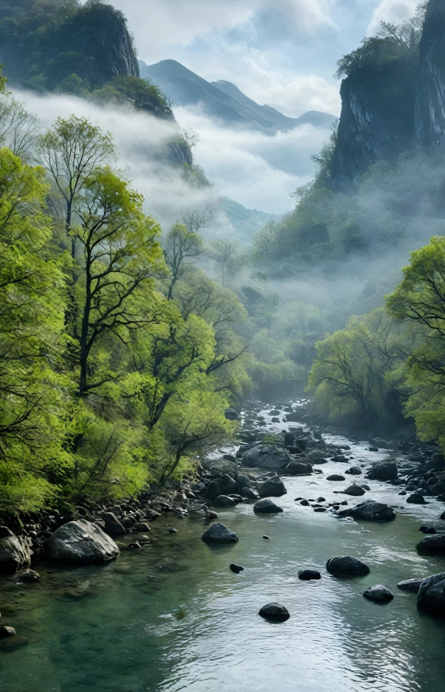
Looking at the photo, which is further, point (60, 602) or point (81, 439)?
point (81, 439)

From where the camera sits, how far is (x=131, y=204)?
2353 centimetres

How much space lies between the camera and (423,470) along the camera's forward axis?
40.2 metres

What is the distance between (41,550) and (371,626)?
11.6 meters

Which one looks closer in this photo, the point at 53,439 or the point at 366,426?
the point at 53,439

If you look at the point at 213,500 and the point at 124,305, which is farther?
the point at 213,500

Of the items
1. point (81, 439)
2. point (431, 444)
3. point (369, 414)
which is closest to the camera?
point (81, 439)

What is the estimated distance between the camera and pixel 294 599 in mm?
18297

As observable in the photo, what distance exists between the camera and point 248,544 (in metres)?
24.2

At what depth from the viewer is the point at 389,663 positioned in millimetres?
14133

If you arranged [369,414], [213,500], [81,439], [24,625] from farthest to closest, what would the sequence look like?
[369,414] > [213,500] > [81,439] > [24,625]

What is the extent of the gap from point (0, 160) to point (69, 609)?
13999 mm

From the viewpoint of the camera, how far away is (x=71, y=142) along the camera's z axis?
28260 mm

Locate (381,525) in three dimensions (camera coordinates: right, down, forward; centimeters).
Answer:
(762, 852, 2733)

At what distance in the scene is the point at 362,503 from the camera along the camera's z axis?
30.1 metres

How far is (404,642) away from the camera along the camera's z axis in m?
15.2

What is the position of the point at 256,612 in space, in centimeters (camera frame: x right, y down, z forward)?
(102, 783, 1727)

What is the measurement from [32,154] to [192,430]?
3358 centimetres

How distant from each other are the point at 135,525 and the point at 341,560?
9.42m

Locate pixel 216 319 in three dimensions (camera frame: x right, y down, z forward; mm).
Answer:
(-502, -2268, 47316)

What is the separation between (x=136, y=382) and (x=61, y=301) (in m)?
5.74

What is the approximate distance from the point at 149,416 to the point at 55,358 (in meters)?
12.2

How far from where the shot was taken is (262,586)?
19462 millimetres
